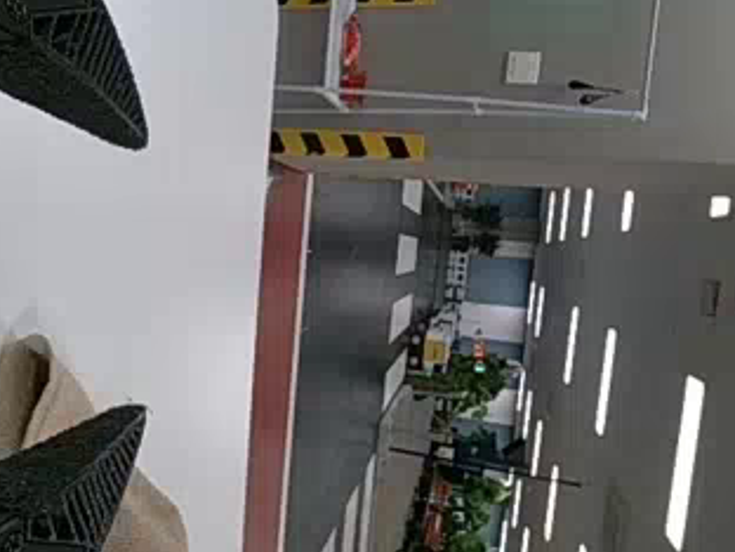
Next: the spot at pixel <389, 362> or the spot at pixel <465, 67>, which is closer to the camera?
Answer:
The spot at pixel <465, 67>.
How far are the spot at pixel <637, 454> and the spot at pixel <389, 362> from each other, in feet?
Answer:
10.2 feet.
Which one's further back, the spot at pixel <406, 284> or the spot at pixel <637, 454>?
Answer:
The spot at pixel <406, 284>.
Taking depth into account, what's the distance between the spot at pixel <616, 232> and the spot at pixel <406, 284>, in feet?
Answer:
9.5 feet.
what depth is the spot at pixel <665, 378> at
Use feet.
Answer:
14.5 feet.
